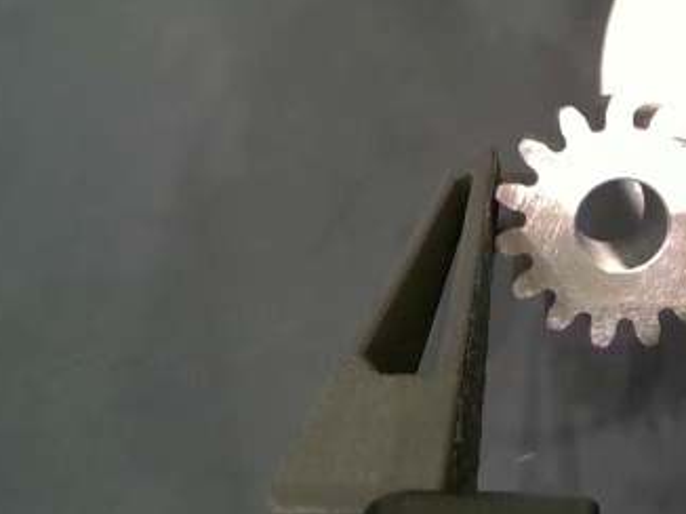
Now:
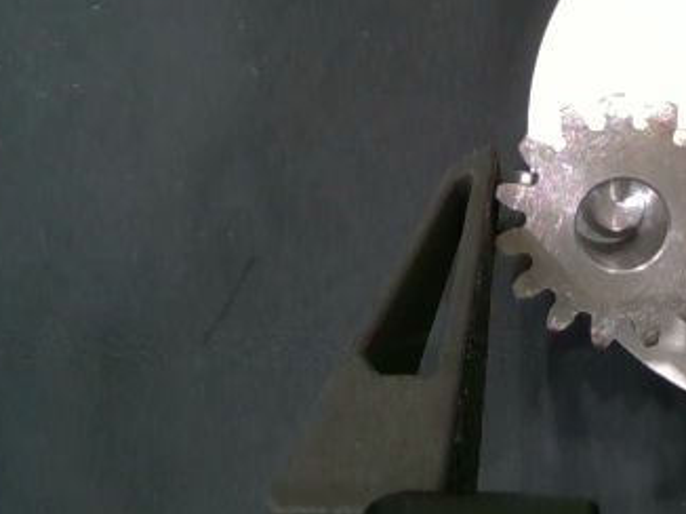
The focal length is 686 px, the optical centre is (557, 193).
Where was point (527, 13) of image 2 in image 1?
out of view
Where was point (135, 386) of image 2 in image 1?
[256, 295]
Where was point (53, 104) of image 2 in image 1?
[189, 44]
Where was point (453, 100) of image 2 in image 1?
[540, 51]
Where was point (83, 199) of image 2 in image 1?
[213, 128]
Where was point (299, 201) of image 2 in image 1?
[405, 134]
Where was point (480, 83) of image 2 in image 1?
[564, 37]
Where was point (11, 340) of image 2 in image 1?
[146, 251]
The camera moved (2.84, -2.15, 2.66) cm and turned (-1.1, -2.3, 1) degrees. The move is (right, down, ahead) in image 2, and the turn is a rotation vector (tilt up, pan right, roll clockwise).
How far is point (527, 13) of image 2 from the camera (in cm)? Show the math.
Same point in image 1: out of view, so can't triangulate
Estimated depth ≈ 17.2 cm
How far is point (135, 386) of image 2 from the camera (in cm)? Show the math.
Same point in image 1: (256, 295)
Lens distortion: small
With the camera's turn undone = (256, 295) rotated by (1.1, 2.3, -1) degrees = (291, 285)
Shift in x = 291 − 135 = 156 px
Pixels from centre = 291 − 557 = -266 px
Depth = (focal length × move right − pixels from centre × move ahead) / shift = (686 × 2.84 − (-266) × 2.66) / 156 = (1948.24 − (-707.56)) / 156 = 2655.8 / 156 = 17.0 cm
